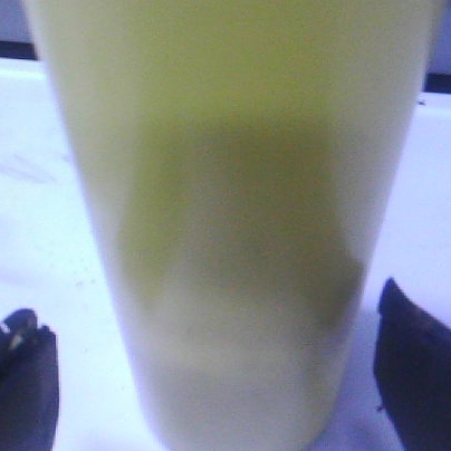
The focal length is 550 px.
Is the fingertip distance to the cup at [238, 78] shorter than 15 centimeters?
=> Yes
